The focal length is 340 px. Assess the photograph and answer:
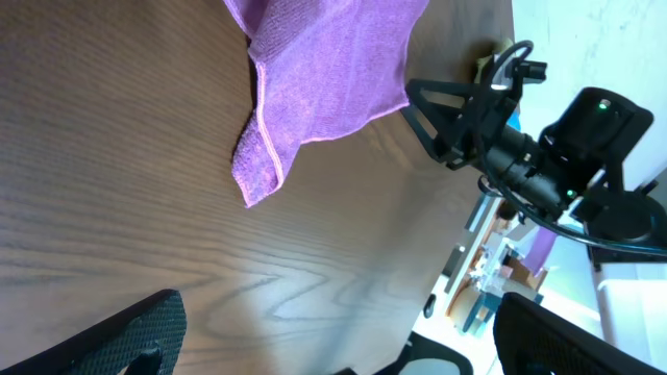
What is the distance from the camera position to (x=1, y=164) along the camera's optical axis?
158 millimetres

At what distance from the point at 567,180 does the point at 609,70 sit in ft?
1.75

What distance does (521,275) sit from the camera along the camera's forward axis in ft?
6.03

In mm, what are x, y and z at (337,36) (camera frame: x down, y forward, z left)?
(-126, 282, -1)

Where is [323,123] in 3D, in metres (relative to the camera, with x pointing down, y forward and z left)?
(-0.061, 0.319, 0.011)

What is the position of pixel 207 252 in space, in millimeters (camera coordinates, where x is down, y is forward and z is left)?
(53, 277, 105)

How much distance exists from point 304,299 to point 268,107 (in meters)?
0.28

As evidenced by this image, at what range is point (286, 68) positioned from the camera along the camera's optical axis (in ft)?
0.80

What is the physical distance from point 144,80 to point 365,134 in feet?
0.80

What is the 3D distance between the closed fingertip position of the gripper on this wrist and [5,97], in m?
0.17

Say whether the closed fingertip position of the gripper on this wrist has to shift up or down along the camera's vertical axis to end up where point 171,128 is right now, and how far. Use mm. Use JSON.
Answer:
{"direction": "up", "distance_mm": 71}

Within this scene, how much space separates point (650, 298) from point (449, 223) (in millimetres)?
582

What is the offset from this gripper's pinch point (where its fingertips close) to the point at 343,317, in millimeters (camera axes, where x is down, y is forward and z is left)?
(180, 464, -14)

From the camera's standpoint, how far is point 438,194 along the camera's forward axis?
26.85 inches

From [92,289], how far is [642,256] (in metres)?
0.41

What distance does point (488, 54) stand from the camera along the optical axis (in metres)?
0.59

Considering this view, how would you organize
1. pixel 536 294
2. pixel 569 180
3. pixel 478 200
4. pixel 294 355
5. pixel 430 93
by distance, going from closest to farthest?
pixel 569 180 < pixel 430 93 < pixel 294 355 < pixel 478 200 < pixel 536 294

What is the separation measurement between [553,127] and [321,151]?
0.23 metres

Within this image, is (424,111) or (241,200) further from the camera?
(424,111)

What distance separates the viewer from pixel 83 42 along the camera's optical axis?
0.534 ft

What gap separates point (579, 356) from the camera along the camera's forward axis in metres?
0.06

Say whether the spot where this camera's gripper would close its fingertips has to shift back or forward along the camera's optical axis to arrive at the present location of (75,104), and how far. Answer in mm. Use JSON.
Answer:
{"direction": "forward", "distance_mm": 75}

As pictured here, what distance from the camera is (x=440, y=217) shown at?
30.03 inches

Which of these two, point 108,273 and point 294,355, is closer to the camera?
point 108,273

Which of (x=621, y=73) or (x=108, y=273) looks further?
(x=621, y=73)

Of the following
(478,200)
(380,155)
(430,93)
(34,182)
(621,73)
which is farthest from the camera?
(478,200)

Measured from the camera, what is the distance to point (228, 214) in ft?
0.91
